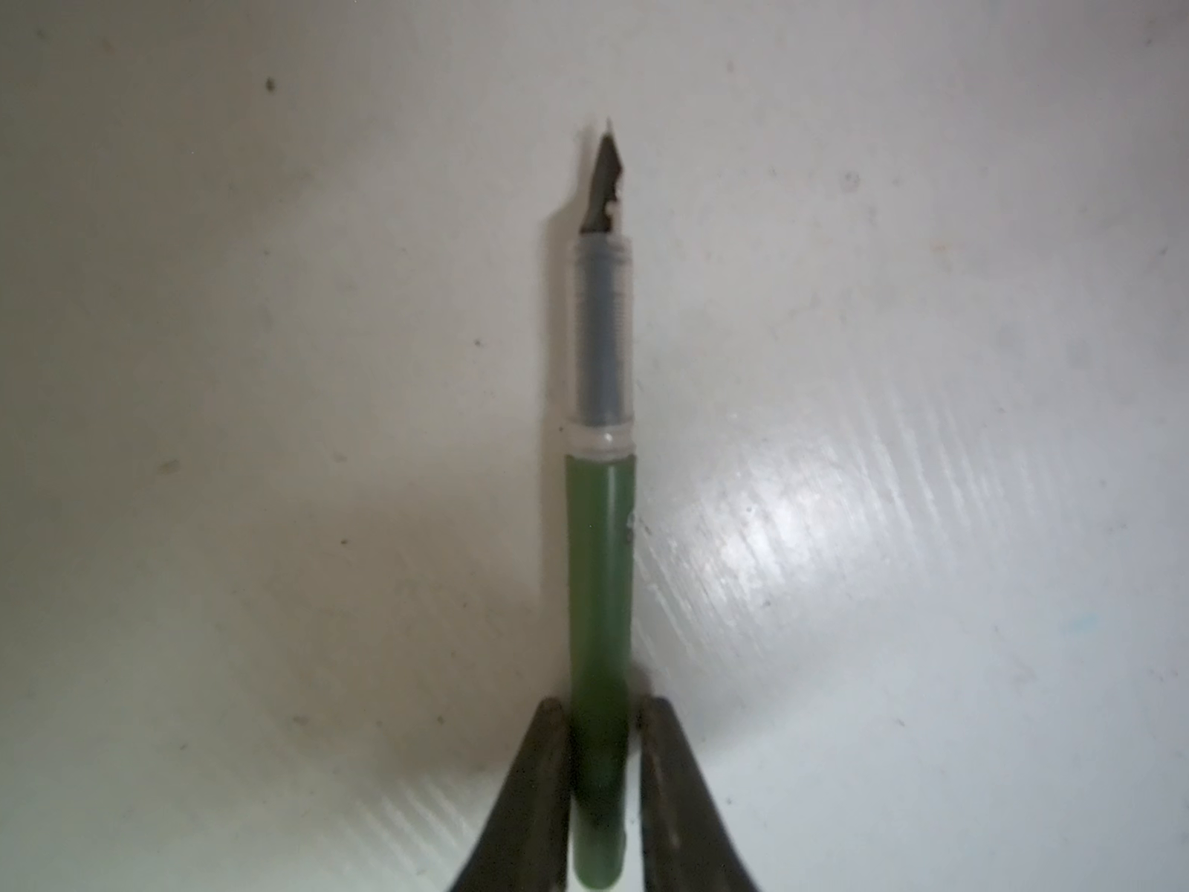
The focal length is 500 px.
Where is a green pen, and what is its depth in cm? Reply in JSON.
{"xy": [601, 320], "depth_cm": 7.5}
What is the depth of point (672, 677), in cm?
9.8
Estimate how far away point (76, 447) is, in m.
0.08
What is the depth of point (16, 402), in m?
0.08
